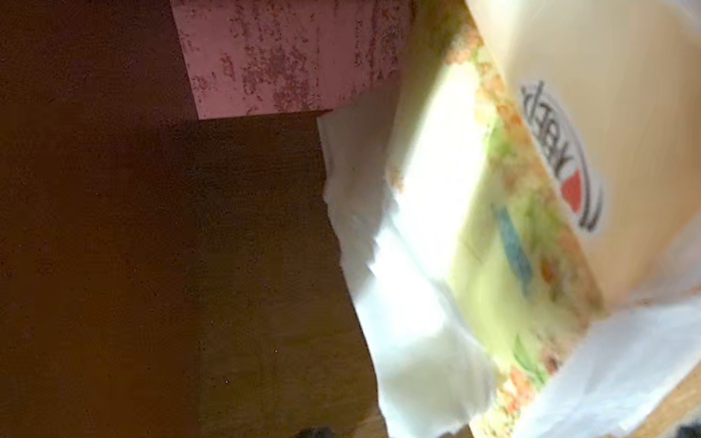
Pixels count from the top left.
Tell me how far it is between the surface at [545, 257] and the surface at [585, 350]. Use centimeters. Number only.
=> 1.7
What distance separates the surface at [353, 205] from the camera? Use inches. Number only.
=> 6.5
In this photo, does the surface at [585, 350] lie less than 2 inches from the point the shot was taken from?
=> no
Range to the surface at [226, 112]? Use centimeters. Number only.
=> 48.9
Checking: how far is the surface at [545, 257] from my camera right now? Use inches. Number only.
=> 3.6
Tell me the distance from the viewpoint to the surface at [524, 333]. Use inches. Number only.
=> 4.1
